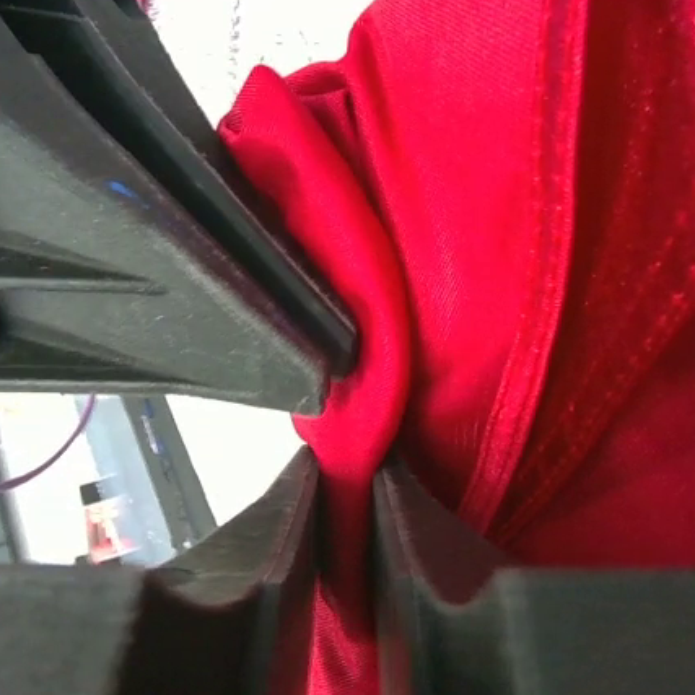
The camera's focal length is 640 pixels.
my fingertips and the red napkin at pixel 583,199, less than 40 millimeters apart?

no

